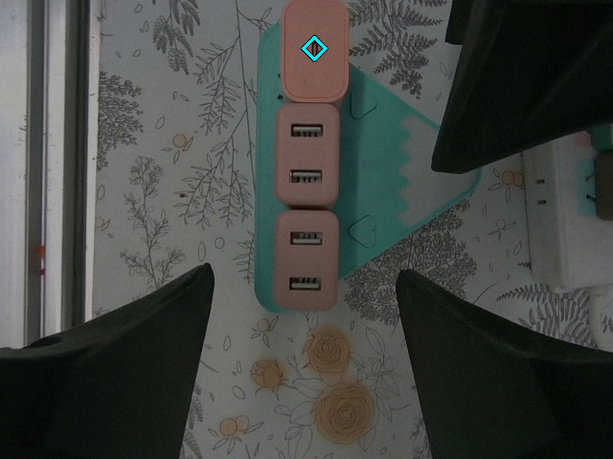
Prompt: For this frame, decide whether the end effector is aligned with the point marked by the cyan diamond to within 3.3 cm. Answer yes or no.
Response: no

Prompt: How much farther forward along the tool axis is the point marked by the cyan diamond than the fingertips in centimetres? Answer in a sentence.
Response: The forward offset of the point marked by the cyan diamond from the gripper's fingertips along the gripper's axis is 7.0 cm.

